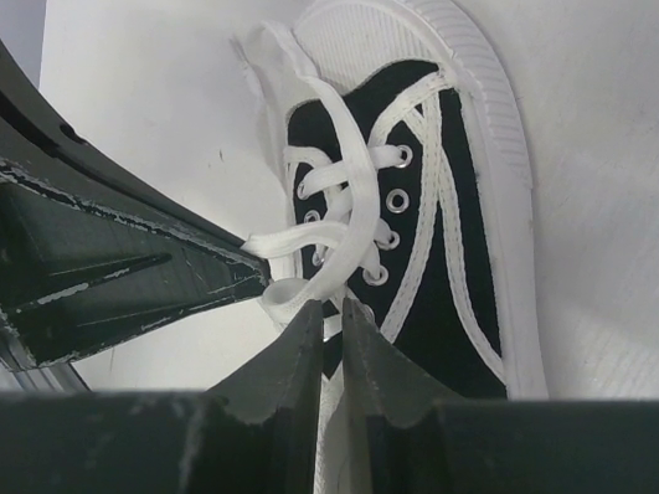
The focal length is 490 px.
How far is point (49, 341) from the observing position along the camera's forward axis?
158mm

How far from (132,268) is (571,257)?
15.7 centimetres

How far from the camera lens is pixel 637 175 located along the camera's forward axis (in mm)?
165

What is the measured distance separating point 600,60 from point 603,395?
0.121 metres

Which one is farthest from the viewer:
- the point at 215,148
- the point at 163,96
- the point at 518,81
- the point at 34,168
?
the point at 163,96

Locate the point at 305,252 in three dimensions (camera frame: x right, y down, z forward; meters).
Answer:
(-0.009, 0.002, 0.187)

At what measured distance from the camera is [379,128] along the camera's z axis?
0.583 feet

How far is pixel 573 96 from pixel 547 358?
0.100 m

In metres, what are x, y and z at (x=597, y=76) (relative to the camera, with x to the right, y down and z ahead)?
(0.095, -0.061, 0.170)

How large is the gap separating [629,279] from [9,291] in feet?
0.670

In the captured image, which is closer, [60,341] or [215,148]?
[60,341]

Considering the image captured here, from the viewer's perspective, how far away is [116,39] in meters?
0.379

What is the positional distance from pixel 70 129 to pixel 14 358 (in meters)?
0.077

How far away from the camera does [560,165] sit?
0.592 feet

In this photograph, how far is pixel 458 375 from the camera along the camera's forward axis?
0.513 ft

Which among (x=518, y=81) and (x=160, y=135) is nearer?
(x=518, y=81)

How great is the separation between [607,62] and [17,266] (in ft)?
0.681

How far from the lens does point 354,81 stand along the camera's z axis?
7.50 inches

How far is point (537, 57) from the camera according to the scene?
0.599 feet

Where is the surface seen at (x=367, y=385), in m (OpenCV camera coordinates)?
(0.007, 0.024, 0.083)

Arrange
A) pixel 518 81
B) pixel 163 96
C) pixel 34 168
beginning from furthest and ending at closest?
pixel 163 96
pixel 518 81
pixel 34 168

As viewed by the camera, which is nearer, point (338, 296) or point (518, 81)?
point (338, 296)

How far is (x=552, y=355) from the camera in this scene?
18.6 cm
